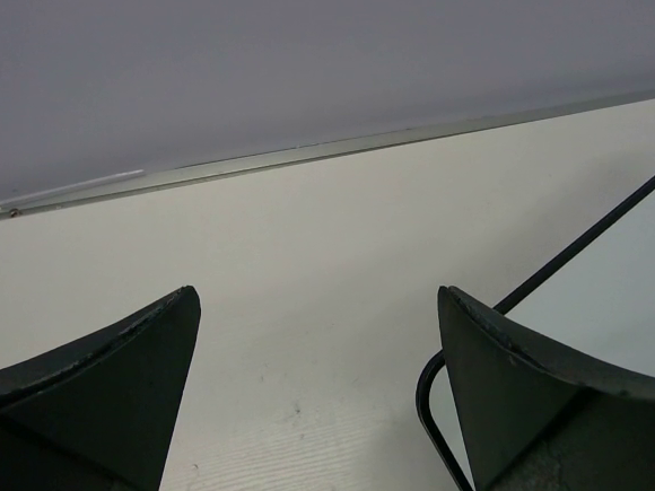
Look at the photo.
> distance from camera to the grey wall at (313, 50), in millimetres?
468 mm
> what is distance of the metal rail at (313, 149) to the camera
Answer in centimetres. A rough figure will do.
58 cm
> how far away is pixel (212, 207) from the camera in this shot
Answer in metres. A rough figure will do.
0.52 m
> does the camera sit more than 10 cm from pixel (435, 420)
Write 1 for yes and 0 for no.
1
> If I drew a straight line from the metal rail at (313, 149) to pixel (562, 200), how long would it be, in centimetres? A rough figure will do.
32 cm
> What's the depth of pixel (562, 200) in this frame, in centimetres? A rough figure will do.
53 cm
